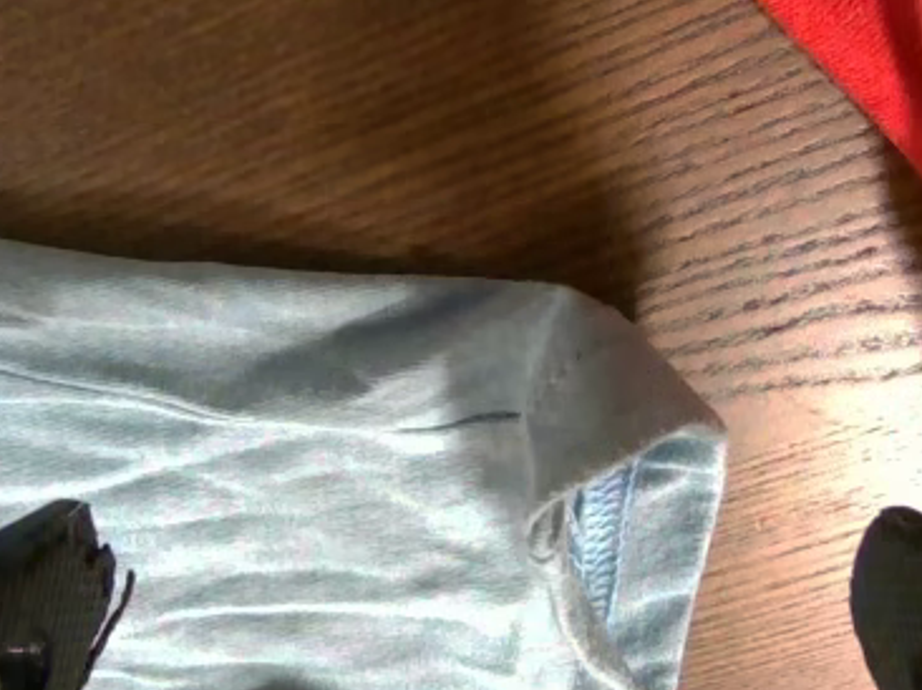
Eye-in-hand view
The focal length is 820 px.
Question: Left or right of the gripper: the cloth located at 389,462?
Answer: left

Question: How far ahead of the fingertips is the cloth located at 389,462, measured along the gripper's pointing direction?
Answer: 1.5 in

